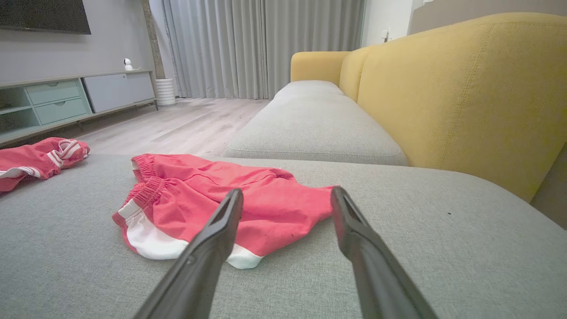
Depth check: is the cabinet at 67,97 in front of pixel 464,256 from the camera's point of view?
no
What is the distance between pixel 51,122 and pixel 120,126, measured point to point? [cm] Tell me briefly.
57 centimeters
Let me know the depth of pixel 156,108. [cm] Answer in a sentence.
It's about 294 centimeters away.
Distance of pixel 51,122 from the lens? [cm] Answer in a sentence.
The camera is 166 centimeters from pixel 51,122.
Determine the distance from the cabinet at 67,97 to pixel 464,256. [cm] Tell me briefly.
About 265 centimeters apart.
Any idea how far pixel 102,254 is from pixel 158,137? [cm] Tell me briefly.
Approximately 190 centimeters.
